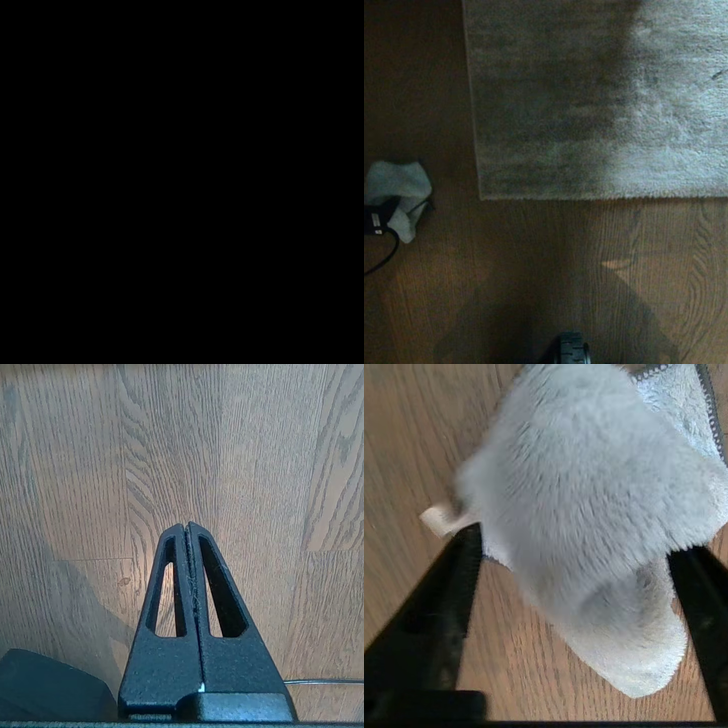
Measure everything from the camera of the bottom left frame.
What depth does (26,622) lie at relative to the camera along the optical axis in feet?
1.69

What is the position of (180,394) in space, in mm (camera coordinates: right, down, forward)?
(-3, -184, 395)

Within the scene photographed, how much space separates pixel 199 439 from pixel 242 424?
55 mm

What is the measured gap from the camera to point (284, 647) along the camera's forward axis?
555mm

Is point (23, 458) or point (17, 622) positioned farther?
point (17, 622)

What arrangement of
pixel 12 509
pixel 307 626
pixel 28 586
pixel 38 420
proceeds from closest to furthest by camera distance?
1. pixel 38 420
2. pixel 12 509
3. pixel 28 586
4. pixel 307 626

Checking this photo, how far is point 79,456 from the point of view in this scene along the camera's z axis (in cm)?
41.7

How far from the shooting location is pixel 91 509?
44.7 centimetres

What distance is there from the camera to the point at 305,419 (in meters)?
0.42

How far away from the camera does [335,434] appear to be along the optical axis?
425mm

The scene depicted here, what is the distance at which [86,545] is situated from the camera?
0.47 m

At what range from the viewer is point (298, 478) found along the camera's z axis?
444mm

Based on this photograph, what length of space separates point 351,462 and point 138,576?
0.33m

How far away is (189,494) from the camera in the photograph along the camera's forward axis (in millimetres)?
445

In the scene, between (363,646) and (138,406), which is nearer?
(138,406)

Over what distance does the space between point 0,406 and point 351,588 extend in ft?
1.82

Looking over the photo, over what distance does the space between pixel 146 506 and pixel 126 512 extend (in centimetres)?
2.9

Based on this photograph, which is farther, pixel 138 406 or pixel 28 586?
pixel 28 586

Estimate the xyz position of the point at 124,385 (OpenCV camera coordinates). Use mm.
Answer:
(-70, -193, 388)

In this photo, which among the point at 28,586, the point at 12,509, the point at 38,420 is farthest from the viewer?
the point at 28,586

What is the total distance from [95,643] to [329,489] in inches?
16.83

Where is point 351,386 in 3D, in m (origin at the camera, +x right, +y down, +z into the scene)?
(0.202, -0.191, 0.405)

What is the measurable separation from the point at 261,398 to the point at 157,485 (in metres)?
0.17
